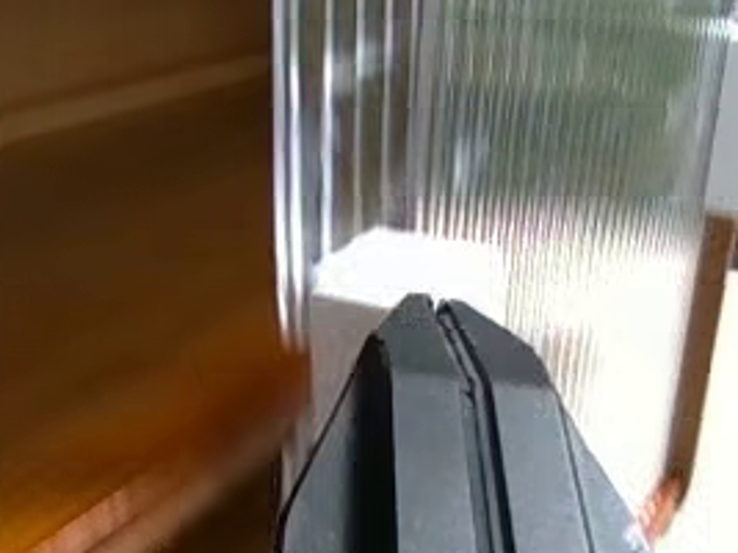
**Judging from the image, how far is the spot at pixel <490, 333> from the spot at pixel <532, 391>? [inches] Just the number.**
0.8

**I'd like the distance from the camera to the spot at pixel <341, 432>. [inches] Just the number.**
3.4

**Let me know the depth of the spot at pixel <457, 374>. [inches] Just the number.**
3.6

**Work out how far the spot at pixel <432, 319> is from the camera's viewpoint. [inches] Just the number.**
4.3

